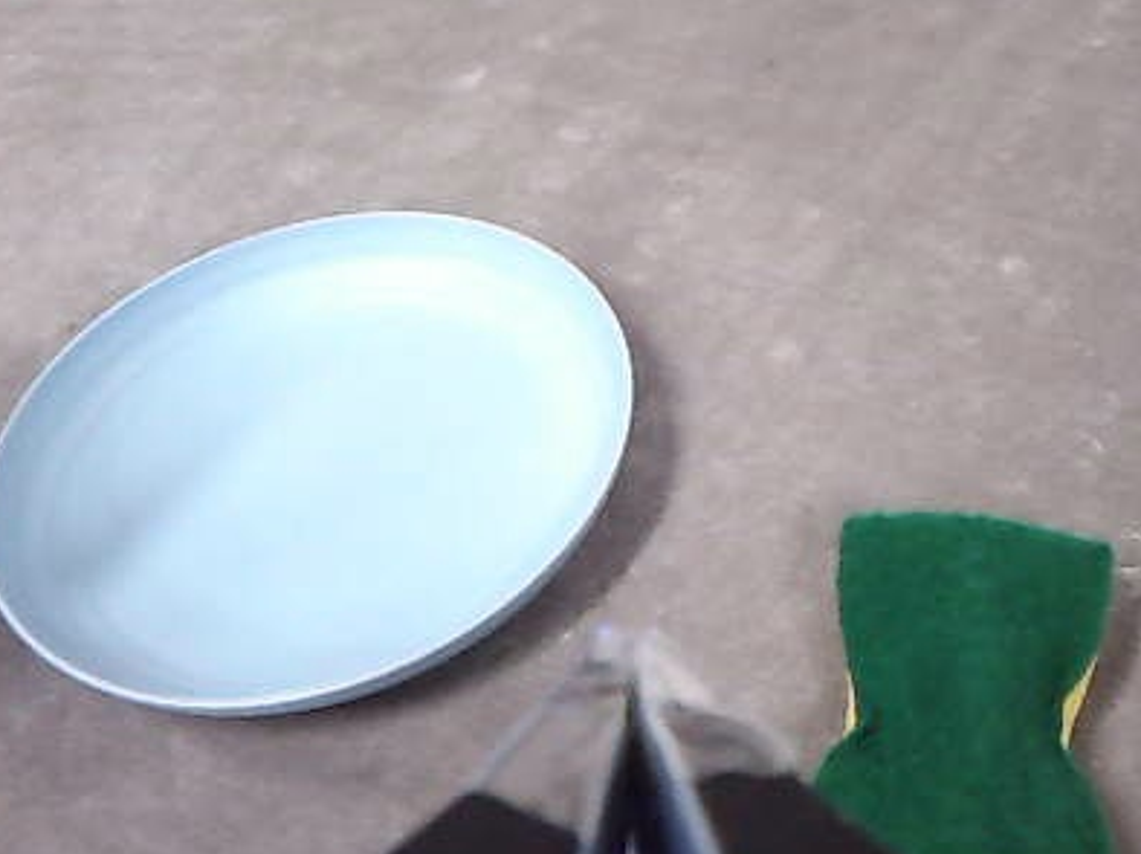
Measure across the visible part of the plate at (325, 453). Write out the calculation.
Physical size ≈ 19.7 cm
Edge pixels: (6, 616), (612, 313)
Size in pixels = √((612 - 6)² + (616 - 313)²) = 678 px
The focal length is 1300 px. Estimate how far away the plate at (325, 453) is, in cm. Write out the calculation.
Depth = focal length × physical size / size in pixels = 1300 × 19.7 / 678 = 37.8 cm
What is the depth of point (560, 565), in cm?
36.8
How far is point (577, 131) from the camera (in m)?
0.531
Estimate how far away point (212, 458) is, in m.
0.423
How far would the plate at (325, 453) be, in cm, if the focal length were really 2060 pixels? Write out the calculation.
Depth = focal length × physical size / size in pixels = 2060 × 19.7 / 678 = 59.9 cm
